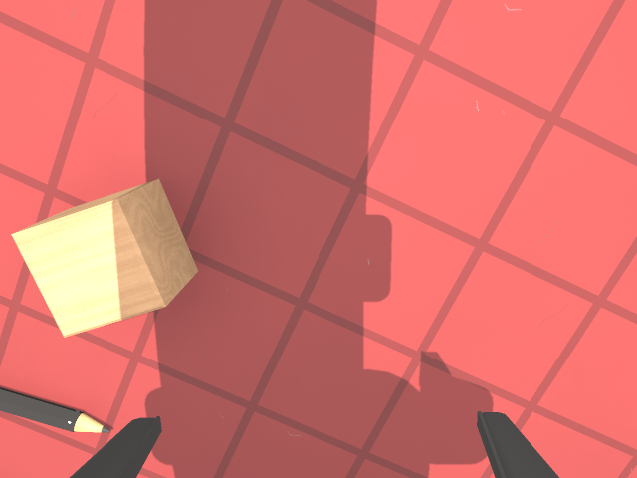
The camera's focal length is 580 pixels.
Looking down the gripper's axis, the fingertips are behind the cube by 67 millimeters.
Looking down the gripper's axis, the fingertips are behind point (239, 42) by 105 millimeters.
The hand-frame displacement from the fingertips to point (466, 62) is 50 millimeters right, 86 millimeters up and 102 millimeters forward.
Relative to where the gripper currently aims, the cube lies 76 millimeters left and 21 millimeters up.
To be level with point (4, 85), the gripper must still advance 109 millimeters.
